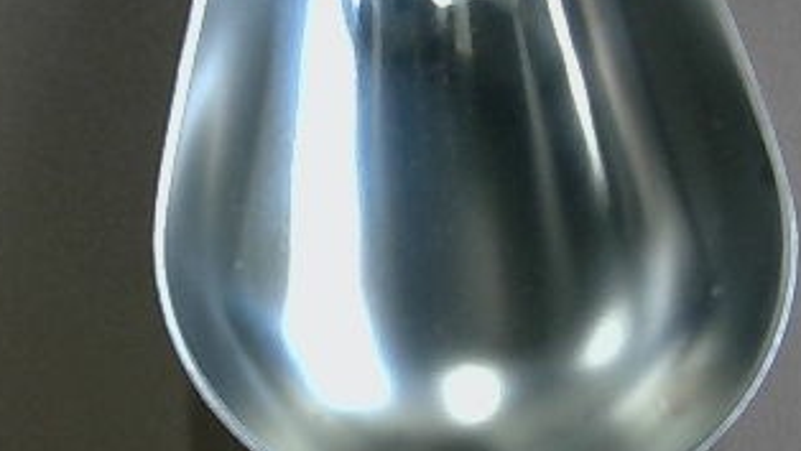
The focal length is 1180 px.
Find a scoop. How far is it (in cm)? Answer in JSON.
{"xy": [475, 217], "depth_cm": 20.3}
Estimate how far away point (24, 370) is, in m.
0.218
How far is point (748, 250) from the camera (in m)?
0.186
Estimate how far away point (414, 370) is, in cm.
19.4
